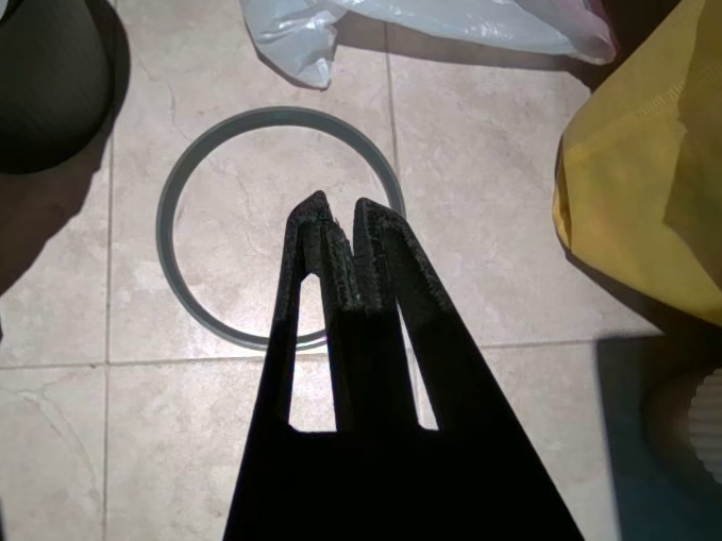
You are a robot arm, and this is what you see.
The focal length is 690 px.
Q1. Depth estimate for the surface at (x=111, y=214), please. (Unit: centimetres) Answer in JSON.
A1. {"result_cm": 67.6}

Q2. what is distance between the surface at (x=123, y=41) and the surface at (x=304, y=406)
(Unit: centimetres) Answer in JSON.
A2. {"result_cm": 43.3}

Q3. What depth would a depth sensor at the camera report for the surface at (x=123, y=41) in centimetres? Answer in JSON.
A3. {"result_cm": 70.8}

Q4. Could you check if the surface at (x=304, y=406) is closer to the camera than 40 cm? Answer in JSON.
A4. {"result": false}

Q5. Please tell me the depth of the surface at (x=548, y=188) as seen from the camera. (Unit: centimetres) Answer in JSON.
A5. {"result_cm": 70.7}

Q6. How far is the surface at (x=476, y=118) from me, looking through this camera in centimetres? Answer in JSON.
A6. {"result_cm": 71.8}

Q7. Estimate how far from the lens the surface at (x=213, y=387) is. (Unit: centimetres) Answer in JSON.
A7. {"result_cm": 65.0}

